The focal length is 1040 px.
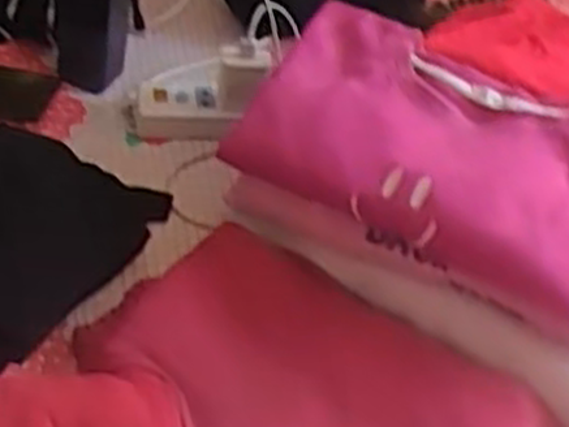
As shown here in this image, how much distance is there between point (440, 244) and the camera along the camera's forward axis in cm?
77.3

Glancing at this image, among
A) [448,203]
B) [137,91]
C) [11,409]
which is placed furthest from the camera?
[137,91]

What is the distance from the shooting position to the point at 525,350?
781 mm

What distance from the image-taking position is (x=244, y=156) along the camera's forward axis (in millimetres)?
799

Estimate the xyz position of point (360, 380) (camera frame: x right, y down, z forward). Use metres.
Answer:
(0.053, 0.117, 0.726)

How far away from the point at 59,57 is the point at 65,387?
1.481ft

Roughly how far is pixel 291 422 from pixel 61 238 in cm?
28.6

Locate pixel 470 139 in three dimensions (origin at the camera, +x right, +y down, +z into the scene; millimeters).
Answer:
(146, -58, 823)

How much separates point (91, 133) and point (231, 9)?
0.281 m

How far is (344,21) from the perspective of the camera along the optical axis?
2.922 ft

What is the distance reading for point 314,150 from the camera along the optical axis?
791 mm

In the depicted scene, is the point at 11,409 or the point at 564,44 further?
the point at 564,44

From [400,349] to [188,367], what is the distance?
0.157 meters

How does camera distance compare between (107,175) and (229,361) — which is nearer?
(229,361)

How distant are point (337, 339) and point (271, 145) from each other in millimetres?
155

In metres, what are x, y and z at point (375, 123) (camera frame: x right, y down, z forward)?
(0.072, -0.071, 0.825)

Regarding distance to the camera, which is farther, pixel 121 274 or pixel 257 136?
pixel 121 274

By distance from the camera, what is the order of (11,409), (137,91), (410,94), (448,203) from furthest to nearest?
(137,91)
(410,94)
(448,203)
(11,409)

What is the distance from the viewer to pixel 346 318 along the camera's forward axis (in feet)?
2.569

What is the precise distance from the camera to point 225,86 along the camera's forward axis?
3.176 feet

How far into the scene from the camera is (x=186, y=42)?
1085 millimetres

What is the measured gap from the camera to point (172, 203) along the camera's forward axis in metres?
0.906

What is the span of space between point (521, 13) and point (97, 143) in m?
0.441
